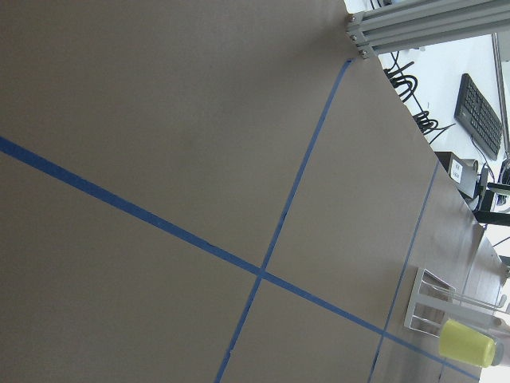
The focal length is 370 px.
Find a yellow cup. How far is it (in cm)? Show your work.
Pixel: (460, 343)
Edge pixels: (461, 361), (473, 330)
Size in the image = √((473 - 461)² + (361 - 330)²) = 33 px
True size ≈ 6.6 cm
Depth = focal length × true size / size in the image = 370 × 6.6 / 33 = 74.0 cm
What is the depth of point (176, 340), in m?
0.405
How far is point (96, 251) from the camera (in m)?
0.337
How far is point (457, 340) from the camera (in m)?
0.724
